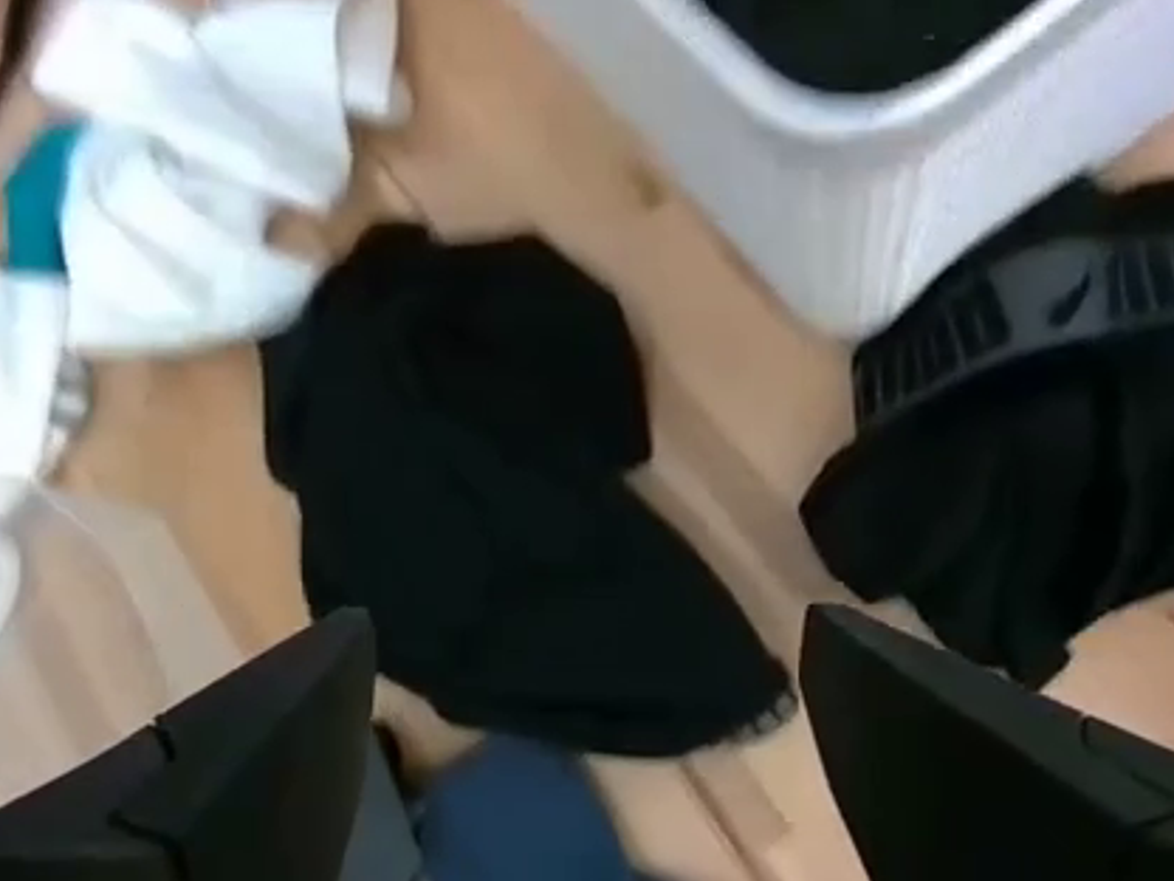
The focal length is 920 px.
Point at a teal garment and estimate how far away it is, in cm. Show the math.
Position in the image: (40, 173)
Edges: (28, 269), (47, 129)
Apparent size = √((47 − 28)² + (269 − 129)²) = 141 px
Real size ≈ 7.1 cm
Depth = focal length × real size ÷ apparent size = 920 × 7.1 ÷ 141 = 46.3 cm
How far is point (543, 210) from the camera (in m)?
0.391
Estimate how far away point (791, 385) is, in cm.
35.0
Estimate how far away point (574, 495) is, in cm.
32.3
